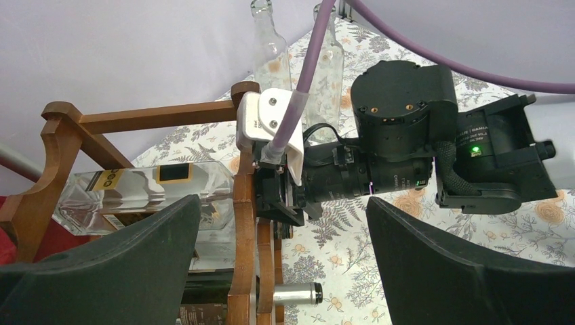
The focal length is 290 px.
What is the distance between the camera and the surface at (413,141), in centimeters? A rough figure will do. Answer in JSON.
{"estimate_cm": 22}

Does the surface at (331,229) appear deeper in the image than the surface at (361,96)? Answer in JSON.
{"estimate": true}

Can you tell if the surface at (34,104) is more than 82 cm away from the camera? Answer in JSON.
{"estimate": false}

what is distance of the surface at (269,57) to the camera
Report lengths in centimeters. A rough figure will do. Answer in JSON.
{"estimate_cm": 45}

The surface at (542,306) nearer to the lens than the surface at (392,274)? Answer in JSON.
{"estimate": true}

